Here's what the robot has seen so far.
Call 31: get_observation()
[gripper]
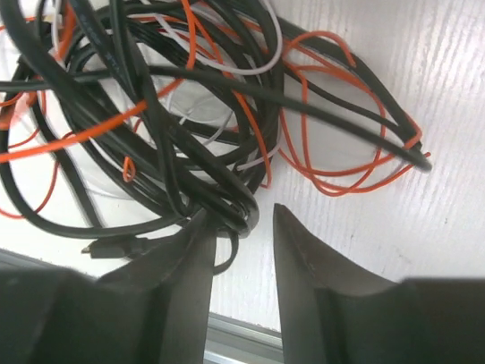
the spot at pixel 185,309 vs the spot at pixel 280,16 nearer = spot at pixel 185,309
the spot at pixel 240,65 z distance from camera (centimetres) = 16
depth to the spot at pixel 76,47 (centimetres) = 18
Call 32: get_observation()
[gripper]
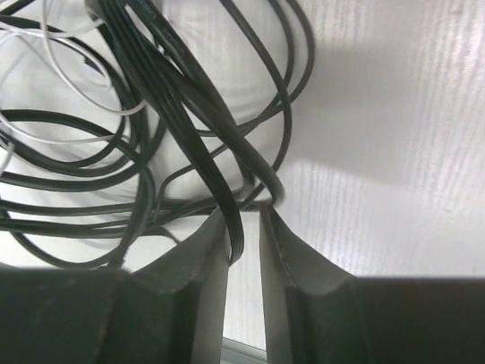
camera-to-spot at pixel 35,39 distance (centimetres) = 21
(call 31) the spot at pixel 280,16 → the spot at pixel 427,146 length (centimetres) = 9
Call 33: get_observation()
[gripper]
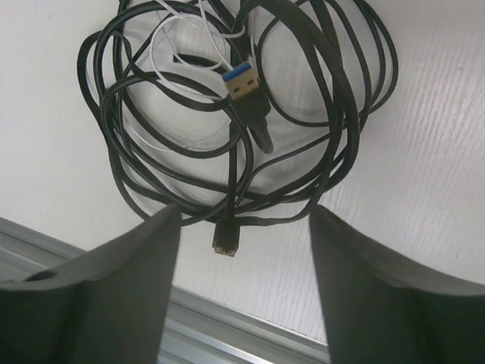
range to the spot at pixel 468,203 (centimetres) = 22
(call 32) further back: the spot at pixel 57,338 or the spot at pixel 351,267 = spot at pixel 351,267
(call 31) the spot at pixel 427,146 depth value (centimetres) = 16
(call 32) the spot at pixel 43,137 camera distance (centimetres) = 24
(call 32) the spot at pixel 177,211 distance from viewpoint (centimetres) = 23
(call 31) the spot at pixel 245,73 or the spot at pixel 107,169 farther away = spot at pixel 107,169
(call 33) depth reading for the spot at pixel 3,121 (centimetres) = 34
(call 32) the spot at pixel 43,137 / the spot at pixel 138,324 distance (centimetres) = 24
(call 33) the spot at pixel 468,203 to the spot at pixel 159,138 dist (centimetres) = 22
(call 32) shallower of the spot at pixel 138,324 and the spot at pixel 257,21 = spot at pixel 138,324
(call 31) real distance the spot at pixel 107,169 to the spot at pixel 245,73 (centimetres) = 10
